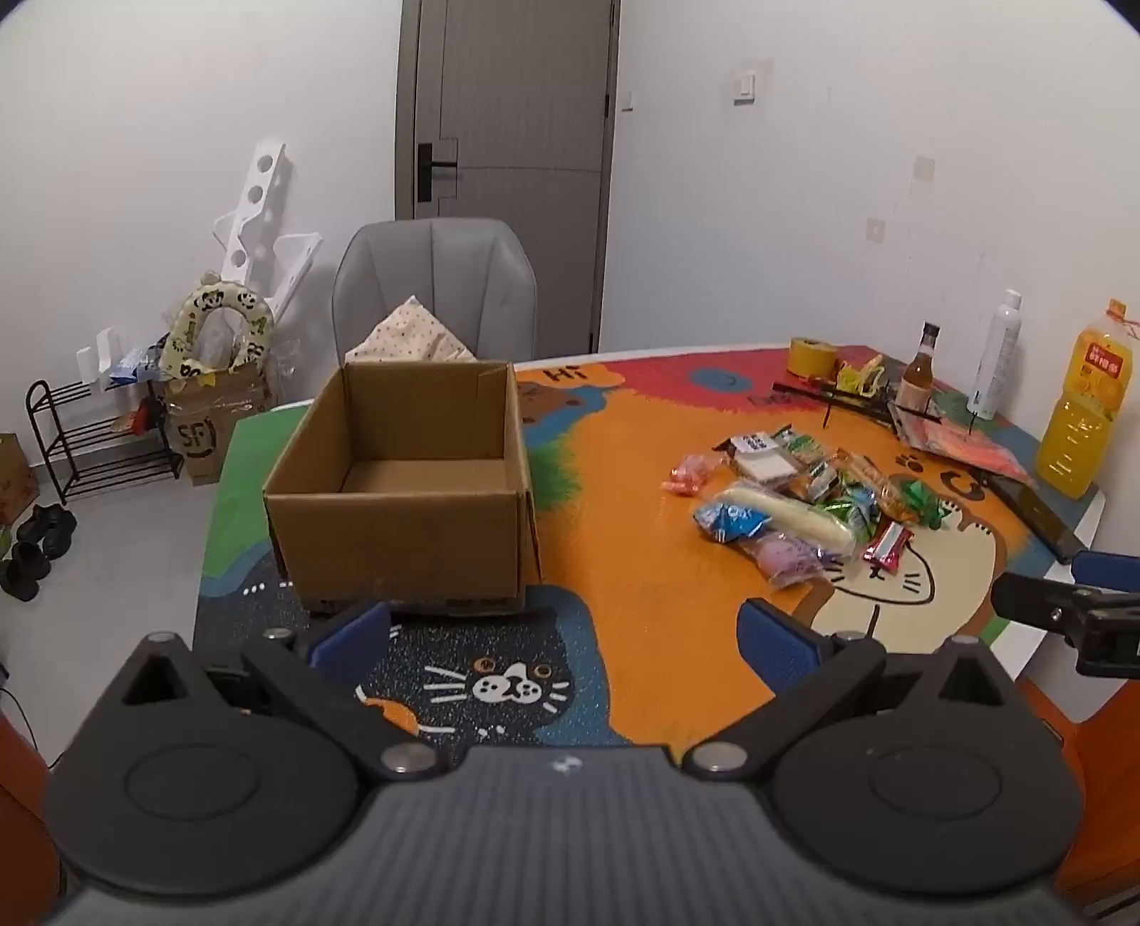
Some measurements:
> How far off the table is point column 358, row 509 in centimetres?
9.4 centimeters
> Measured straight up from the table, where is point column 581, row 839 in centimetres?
20.5 centimeters
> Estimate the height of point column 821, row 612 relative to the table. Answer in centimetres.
0.0 centimeters
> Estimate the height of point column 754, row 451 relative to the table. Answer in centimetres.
2.9 centimeters
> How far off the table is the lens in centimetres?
26.1 centimeters
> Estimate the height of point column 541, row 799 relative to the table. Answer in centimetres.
20.2 centimeters
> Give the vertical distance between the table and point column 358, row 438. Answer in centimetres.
3.5 centimeters
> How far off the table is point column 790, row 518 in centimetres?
2.6 centimeters
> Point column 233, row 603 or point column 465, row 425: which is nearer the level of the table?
point column 233, row 603
